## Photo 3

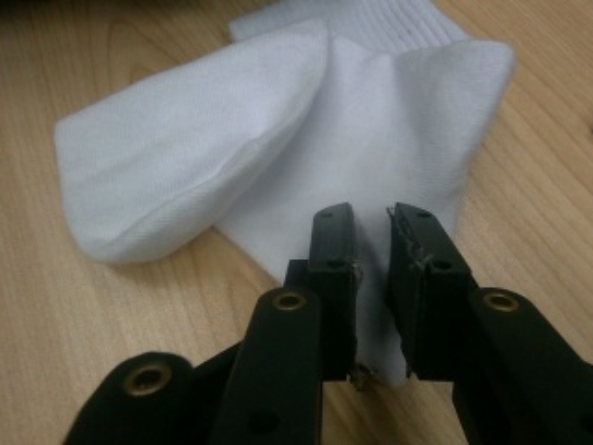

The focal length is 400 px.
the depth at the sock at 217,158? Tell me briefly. The depth is 9.6 centimeters.
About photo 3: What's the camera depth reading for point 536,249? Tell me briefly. Around 11.2 centimeters.
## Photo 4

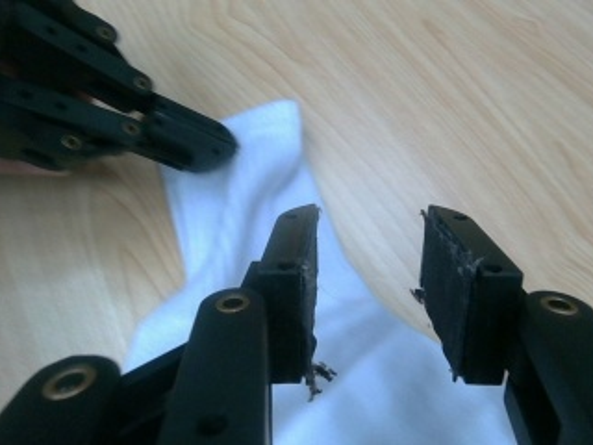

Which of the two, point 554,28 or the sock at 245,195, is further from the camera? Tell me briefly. That would be point 554,28.
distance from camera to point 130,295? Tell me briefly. Its depth is about 18.8 centimeters.
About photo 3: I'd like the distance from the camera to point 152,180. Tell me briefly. 11.2 centimeters.
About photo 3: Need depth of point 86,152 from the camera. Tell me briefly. It's about 12.0 centimeters away.
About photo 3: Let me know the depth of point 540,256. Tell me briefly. The depth is 11.1 centimeters.
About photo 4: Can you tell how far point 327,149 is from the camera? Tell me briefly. Approximately 21.7 centimeters.
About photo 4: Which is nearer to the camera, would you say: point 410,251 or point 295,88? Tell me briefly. Point 410,251 is nearer.
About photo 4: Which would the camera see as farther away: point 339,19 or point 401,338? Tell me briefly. That's point 339,19.
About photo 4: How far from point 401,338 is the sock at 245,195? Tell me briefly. Around 9.5 centimeters, point to point.
